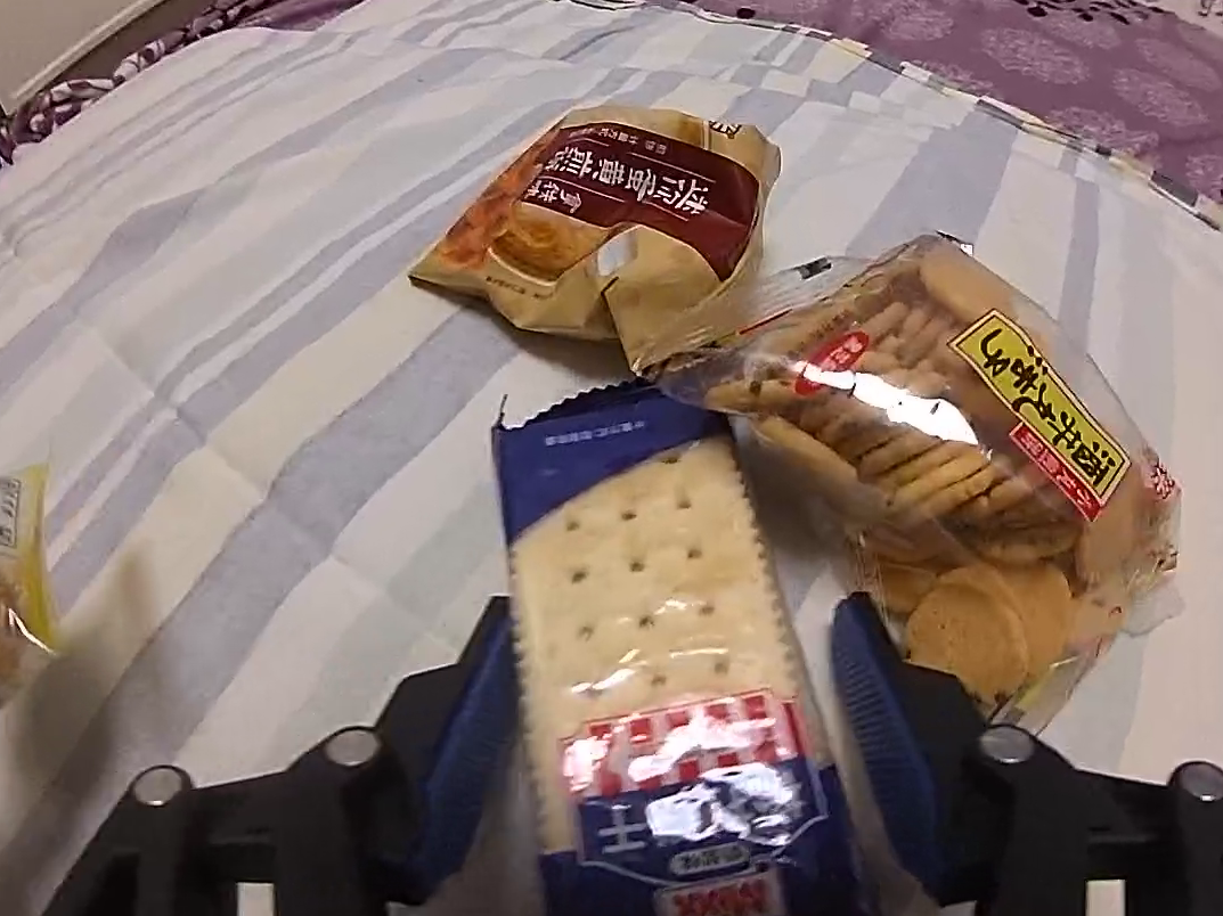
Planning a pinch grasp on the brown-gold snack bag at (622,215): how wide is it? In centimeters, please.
6.9 centimeters

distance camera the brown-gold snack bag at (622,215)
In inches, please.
6.5 inches

